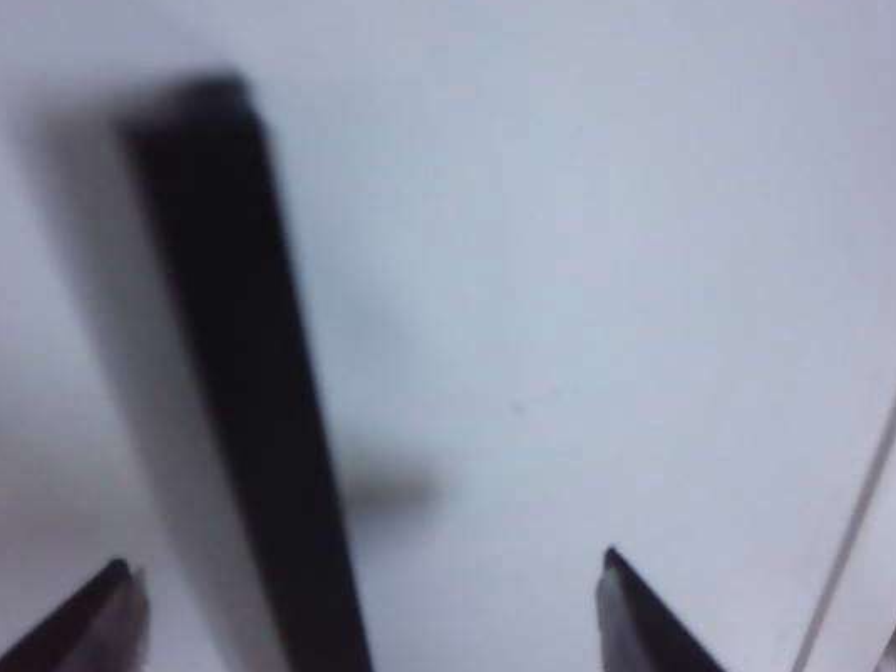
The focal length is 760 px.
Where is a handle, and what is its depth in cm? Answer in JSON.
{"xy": [245, 372], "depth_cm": 11.0}
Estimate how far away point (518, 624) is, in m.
0.152
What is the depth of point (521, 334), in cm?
11.0
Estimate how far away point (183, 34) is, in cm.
8.3
